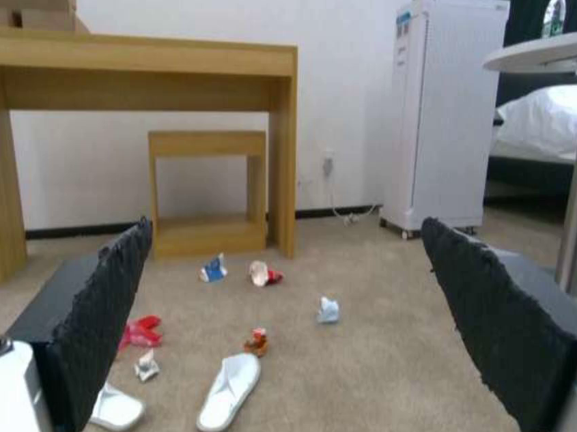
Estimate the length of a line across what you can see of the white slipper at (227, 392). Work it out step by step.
Real size: about 9.1 cm
Edge pixels: (212, 386), (244, 400)
Apparent size = sqrt((244 - 212)^2 + (400 - 386)^2) = 35 px
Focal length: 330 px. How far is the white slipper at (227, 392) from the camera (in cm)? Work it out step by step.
Distance from the camera = focal length * real size / apparent size = 330 * 9.1 / 35 = 85.8 cm
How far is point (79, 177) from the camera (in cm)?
192.0
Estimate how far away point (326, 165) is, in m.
2.33
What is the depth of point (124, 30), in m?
1.87
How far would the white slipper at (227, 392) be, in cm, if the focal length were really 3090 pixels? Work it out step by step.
Distance from the camera = focal length * real size / apparent size = 3090 * 9.1 / 35 = 803.4 cm
